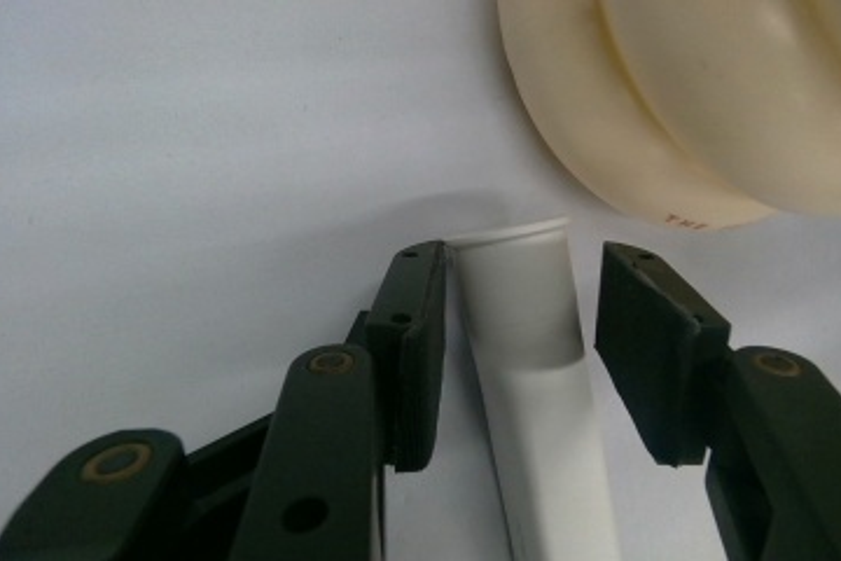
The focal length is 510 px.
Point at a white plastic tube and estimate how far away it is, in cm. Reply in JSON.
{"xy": [510, 262], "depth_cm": 8.5}
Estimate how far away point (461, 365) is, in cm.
11.1
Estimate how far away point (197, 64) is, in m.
0.092
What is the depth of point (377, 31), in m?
0.106
